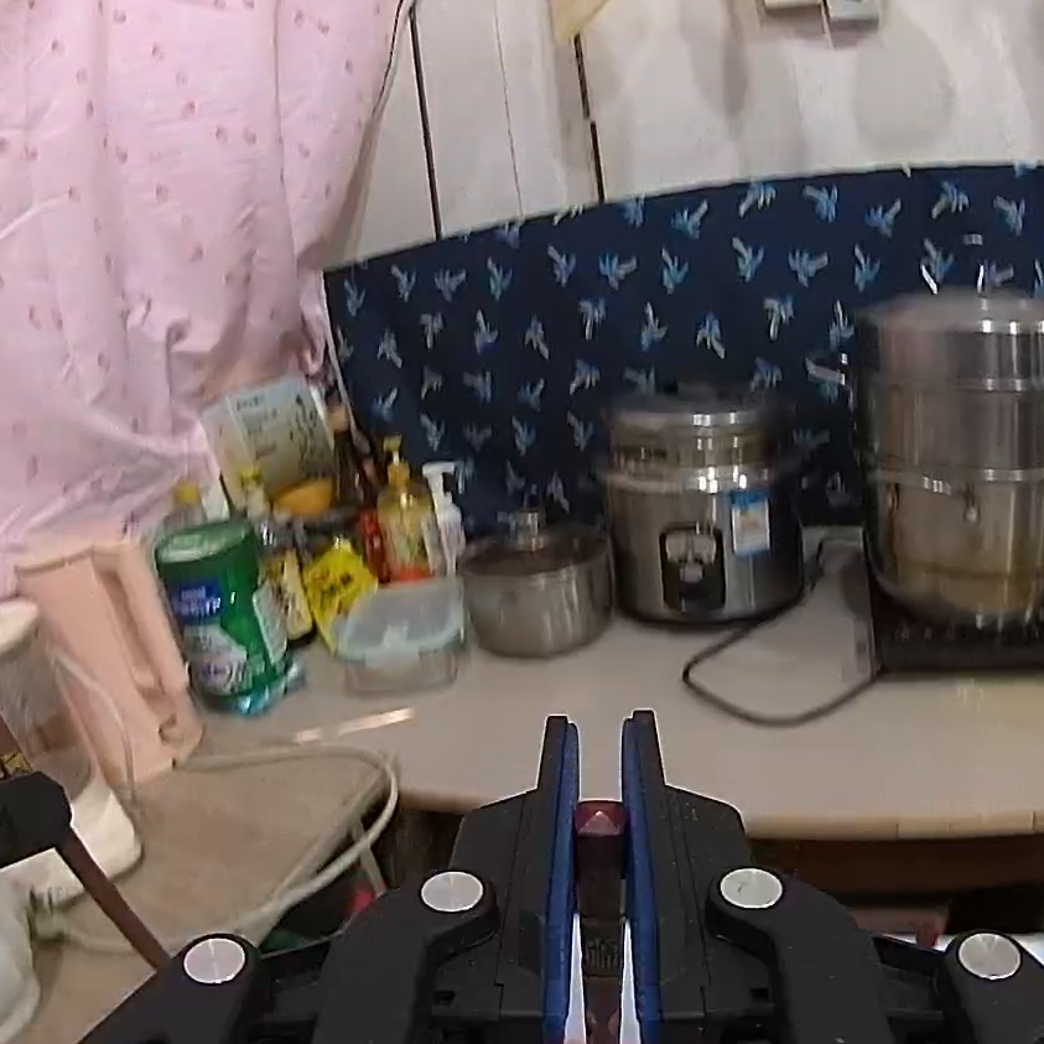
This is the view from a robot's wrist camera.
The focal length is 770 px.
From this photo, how wide is the steel pot seen at column 539, row 588? (in millimetres)
172
Tell me the distance from the viewpoint to the steel pot seen at column 539, row 588. (in millimetres)
862
